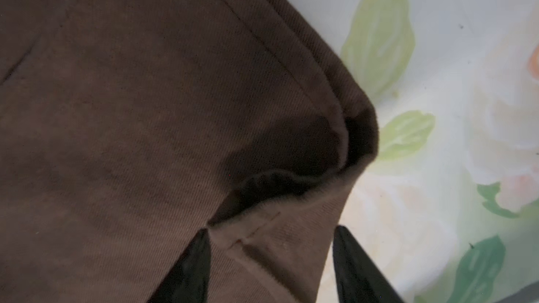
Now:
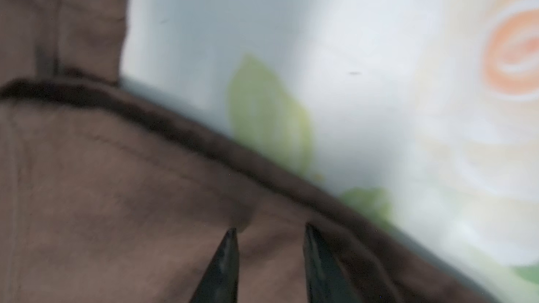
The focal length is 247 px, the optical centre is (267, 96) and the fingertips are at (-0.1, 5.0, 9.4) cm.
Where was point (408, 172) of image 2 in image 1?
[454, 108]
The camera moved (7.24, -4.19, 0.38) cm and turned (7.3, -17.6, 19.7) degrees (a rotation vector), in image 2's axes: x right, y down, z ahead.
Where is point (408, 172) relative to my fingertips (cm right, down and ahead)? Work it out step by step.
In image 1: (454, 108)
Lens distortion: small
Corrected for the turn = (454, 108) rotated by (-7.3, 17.6, -19.7) degrees = (609, 46)
Parallax in x = 609 - 408 = 201 px
Pixels from centre = 609 - 267 = 342 px
Depth = (focal length × move right - pixels from centre × move ahead) / parallax = (247 × 7.24 - 342 × 0.38) / 201 = (1788.28 - 129.96) / 201 = 1658.32 / 201 = 8.3 cm
Right of the camera = (x - centre x) × depth / focal length = (408 - 267) × 8.3 / 247 = 4.7 cm
Down from the camera = (y - centre y) × depth / focal length = (172 - 96) × 8.3 / 247 = 2.6 cm
From the fingertips = (right, down, depth) - fingertips = (4.7, 2.6, 8.3) - (-0.1, 5.0, 9.4) = (4.8, -2.4, -1.1) cm
Between the fingers? no
